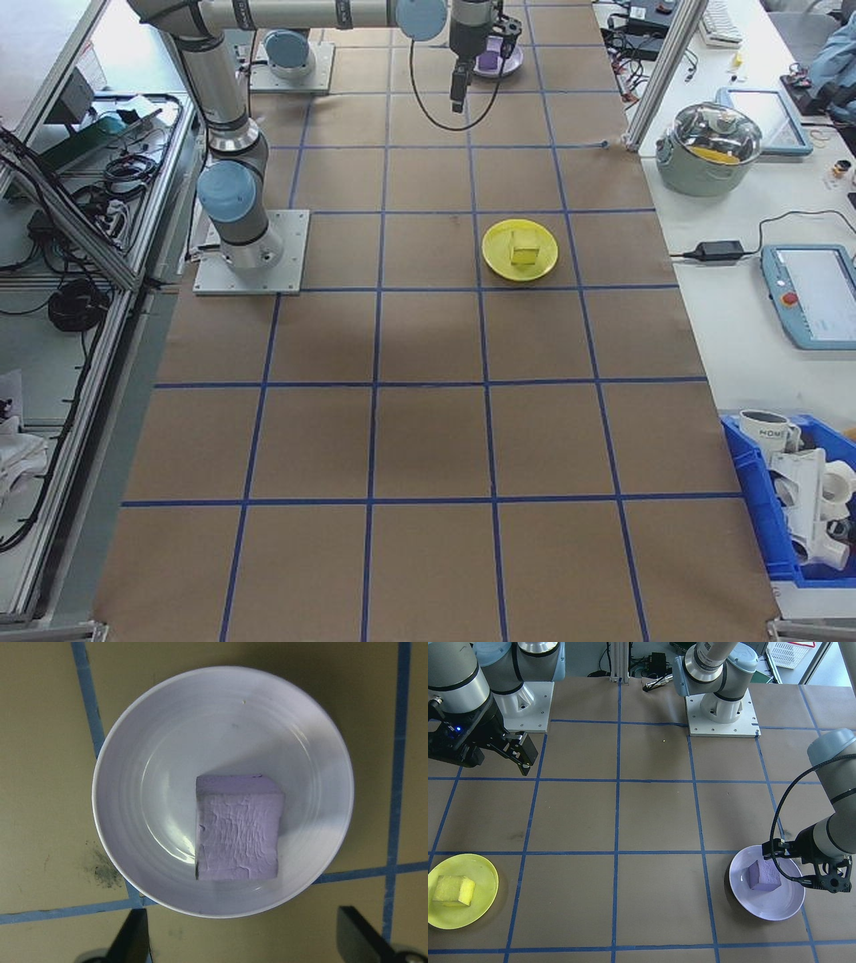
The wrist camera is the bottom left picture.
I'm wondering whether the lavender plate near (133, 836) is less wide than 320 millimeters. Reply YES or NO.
YES
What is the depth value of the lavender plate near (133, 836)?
Close to 0.25 meters.
